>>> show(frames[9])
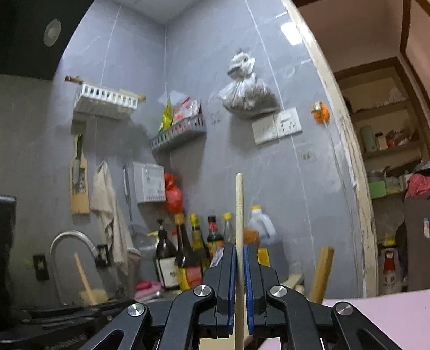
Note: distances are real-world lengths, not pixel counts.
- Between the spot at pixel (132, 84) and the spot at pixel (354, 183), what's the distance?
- 40.9 in.
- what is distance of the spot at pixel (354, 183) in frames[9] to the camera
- 21.3 in.
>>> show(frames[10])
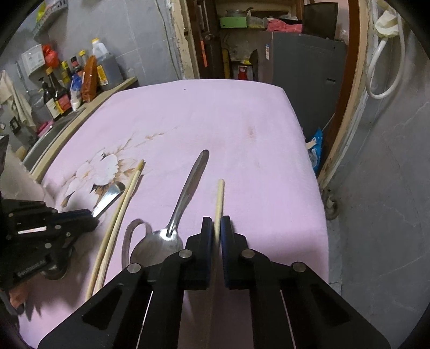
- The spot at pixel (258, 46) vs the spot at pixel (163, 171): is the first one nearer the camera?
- No.
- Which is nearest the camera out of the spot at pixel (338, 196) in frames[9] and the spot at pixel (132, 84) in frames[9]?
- The spot at pixel (338, 196) in frames[9].
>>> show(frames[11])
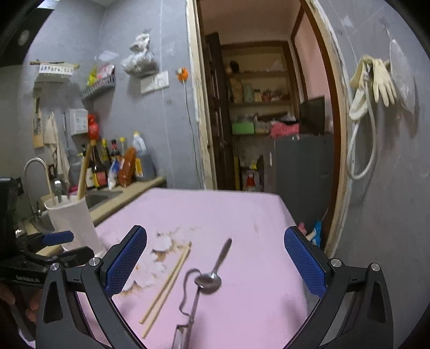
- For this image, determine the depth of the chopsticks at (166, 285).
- 8.0 in.
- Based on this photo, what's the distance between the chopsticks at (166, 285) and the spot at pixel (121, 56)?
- 46.0 in.
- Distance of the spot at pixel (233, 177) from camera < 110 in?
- Yes.
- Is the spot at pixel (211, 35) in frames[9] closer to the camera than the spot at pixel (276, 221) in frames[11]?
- No.
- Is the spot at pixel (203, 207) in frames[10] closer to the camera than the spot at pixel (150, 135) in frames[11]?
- Yes.
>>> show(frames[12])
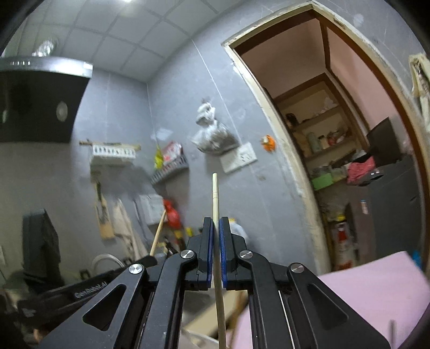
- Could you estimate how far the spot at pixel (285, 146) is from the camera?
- 25.3 in.
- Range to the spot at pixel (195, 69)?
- 36.4 in.
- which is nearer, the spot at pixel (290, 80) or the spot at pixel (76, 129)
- The spot at pixel (76, 129).
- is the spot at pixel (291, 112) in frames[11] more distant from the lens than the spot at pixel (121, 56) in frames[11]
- Yes.
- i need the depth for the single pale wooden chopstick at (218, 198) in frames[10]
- 5.5 in.
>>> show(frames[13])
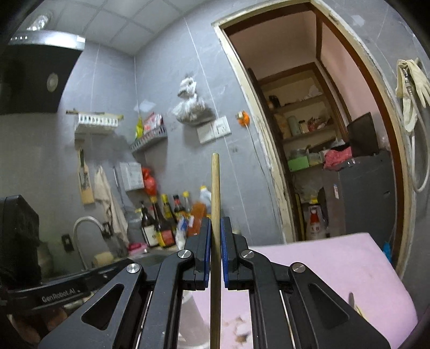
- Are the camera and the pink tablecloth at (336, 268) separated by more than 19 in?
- No.
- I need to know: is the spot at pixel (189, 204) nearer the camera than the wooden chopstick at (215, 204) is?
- No.
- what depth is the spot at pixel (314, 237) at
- 53.3 in.
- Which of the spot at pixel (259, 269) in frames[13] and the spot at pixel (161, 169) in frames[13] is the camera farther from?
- The spot at pixel (161, 169) in frames[13].
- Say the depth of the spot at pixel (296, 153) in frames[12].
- 25.3 in.
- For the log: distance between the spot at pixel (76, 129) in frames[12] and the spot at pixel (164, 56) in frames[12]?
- 36.1 in.
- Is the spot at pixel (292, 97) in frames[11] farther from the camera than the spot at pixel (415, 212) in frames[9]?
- Yes.
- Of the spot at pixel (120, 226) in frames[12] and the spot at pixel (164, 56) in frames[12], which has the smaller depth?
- The spot at pixel (120, 226) in frames[12].
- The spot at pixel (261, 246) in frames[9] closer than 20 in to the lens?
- No.
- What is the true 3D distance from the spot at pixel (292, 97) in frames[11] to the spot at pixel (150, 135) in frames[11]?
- 66.3 in.
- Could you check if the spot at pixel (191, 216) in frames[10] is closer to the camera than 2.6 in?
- No.
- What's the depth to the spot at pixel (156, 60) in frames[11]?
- 26.5 in.
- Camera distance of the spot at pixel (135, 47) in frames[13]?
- 38.8 in.
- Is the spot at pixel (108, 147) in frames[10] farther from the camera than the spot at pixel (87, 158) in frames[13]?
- No.
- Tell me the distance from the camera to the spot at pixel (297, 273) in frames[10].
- 2.4 in.
